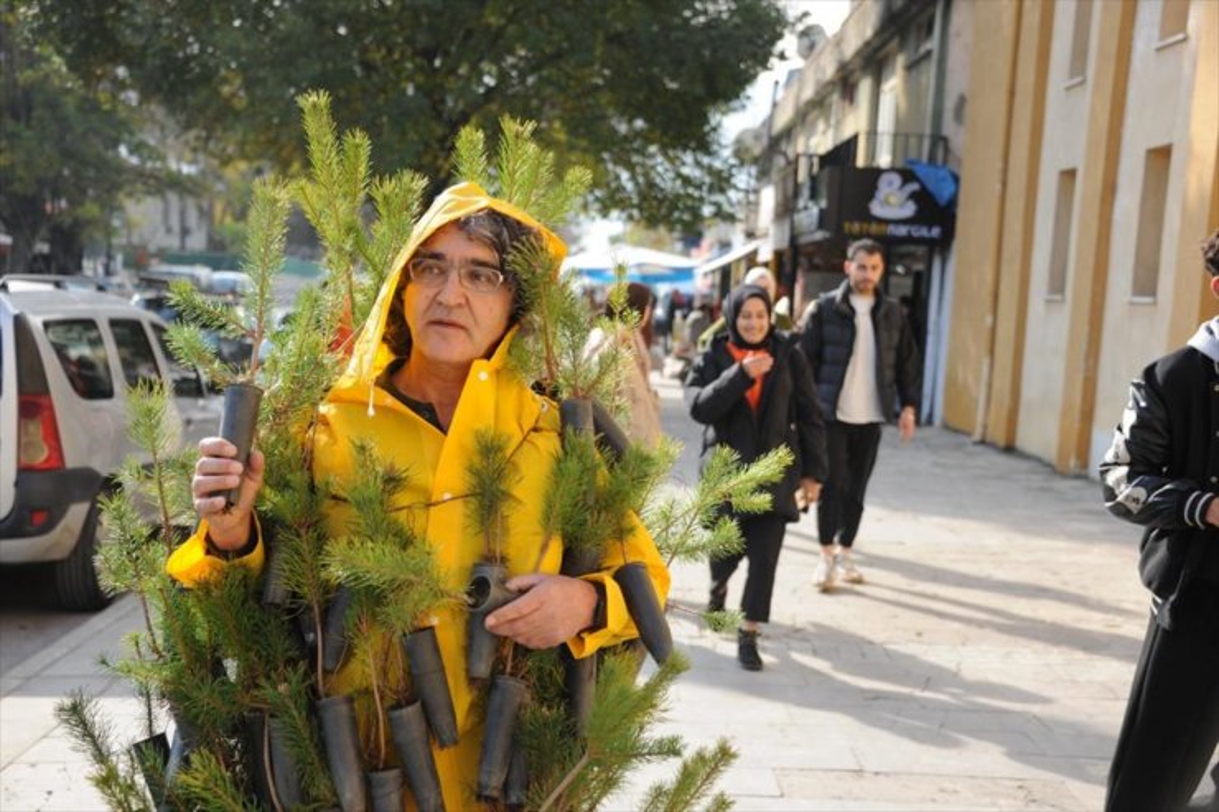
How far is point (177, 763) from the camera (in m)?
2.090
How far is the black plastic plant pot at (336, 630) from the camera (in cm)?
202.7
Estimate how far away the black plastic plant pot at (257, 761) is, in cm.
206.6
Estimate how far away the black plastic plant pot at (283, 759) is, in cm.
201.8
